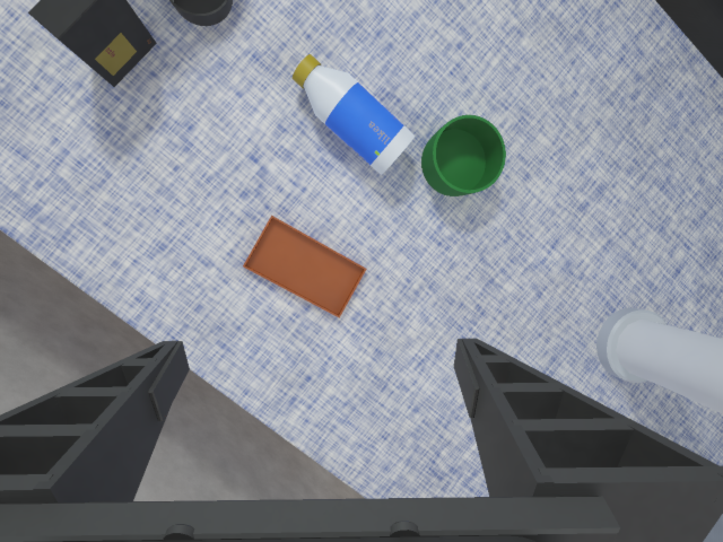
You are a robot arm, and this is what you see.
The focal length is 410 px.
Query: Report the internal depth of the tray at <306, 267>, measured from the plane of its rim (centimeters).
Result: 0.8 centimetres
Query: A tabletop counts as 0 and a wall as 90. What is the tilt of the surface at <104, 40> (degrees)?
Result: 90 degrees
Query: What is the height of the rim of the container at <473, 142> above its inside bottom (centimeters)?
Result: 3.8 centimetres
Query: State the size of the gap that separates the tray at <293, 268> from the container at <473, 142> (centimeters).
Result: 11.7 centimetres
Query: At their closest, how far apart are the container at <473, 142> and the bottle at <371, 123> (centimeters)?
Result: 1.9 centimetres
